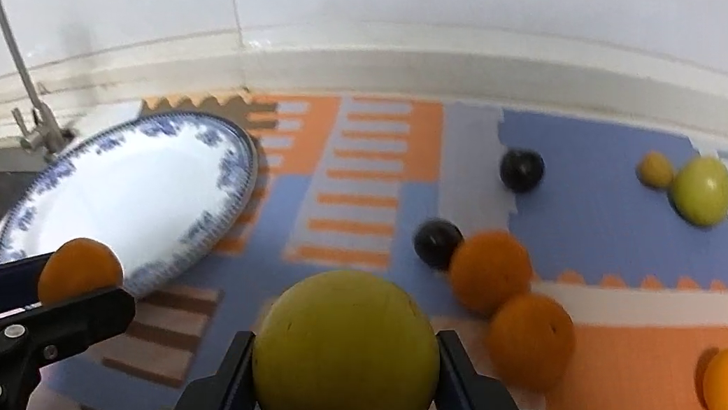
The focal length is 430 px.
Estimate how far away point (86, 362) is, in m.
0.200
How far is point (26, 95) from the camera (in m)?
0.464
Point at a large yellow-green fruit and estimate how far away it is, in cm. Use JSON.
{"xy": [346, 362], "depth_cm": 9.1}
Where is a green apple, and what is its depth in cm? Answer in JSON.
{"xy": [701, 189], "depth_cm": 21.7}
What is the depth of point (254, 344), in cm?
10.7
